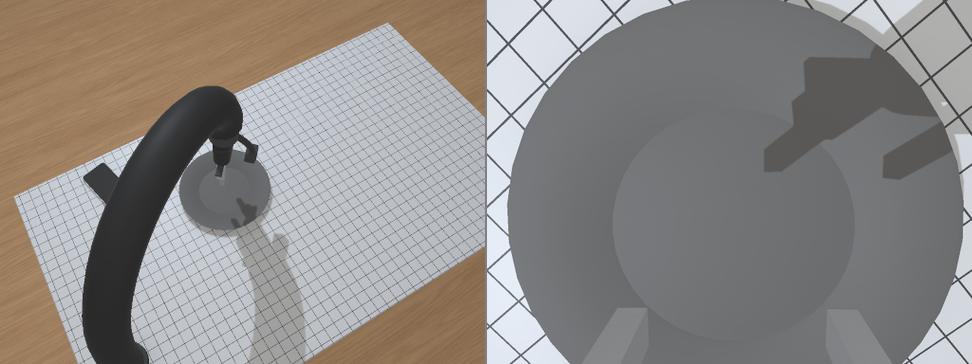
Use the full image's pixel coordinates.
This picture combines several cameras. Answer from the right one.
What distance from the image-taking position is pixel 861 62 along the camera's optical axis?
0.161 meters

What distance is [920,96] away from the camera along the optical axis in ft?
0.531

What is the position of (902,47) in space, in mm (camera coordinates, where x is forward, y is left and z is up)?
(174, -85, 65)

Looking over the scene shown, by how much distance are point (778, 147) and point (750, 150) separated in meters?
0.014

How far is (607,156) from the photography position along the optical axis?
7.06 inches

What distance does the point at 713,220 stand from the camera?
189 millimetres

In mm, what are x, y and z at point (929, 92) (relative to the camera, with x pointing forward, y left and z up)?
(178, -100, 45)

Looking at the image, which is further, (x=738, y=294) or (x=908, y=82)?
(x=738, y=294)

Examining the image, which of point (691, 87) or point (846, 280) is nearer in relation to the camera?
point (691, 87)

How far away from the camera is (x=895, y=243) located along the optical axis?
0.600 feet

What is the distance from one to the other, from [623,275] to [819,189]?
0.379ft

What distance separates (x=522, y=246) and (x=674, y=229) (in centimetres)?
7.6

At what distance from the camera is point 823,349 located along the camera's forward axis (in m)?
0.196

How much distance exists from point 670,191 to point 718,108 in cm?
5.0

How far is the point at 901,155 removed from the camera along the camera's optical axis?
6.77 inches

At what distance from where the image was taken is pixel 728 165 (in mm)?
183
